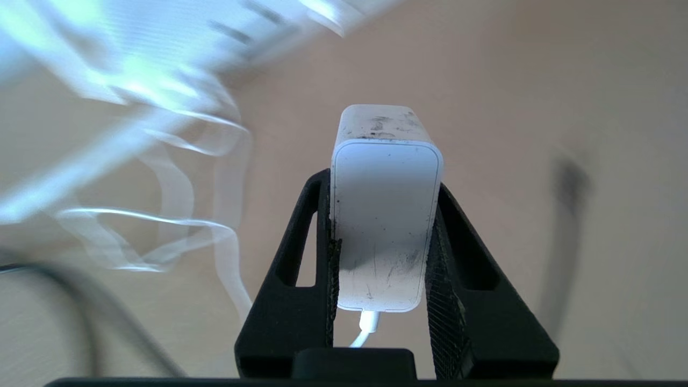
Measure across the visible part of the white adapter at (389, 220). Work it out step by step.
Physical span: about 2.9 cm
Edge pixels: (330, 211), (431, 227)
Span in pixels = sqrt((431 - 330)^2 + (227 - 211)^2) = 102 px
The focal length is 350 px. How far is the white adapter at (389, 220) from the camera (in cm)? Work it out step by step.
Depth = focal length * physical span / span in pixels = 350 * 2.9 / 102 = 10.0 cm
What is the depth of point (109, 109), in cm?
29.3
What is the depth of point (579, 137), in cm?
30.1
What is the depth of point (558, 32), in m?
0.331
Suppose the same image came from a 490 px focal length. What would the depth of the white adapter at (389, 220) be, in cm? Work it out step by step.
Depth = focal length * physical span / span in pixels = 490 * 2.9 / 102 = 13.9 cm
